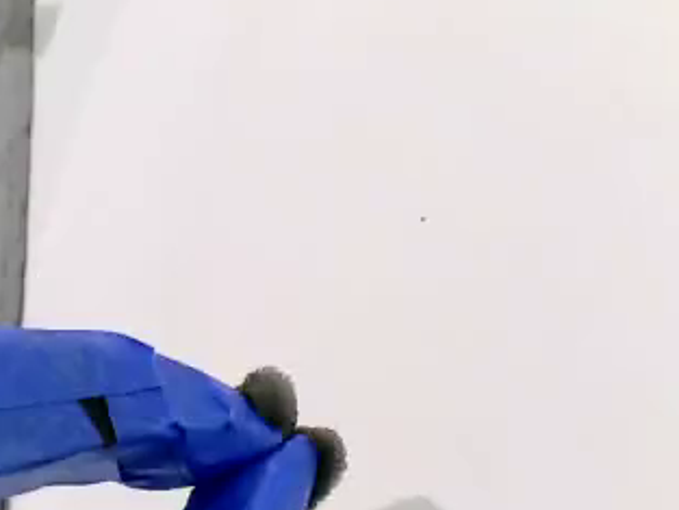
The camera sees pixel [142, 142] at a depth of 11.0 inches.
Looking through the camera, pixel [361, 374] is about 7.1 inches away.
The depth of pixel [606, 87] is 6.3 inches.
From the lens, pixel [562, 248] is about 6.1 inches away.
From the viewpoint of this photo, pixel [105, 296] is 10.4 inches away.
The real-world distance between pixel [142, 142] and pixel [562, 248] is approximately 6.2 inches.
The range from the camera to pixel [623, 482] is 5.2 inches.
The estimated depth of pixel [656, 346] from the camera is 5.3 inches.
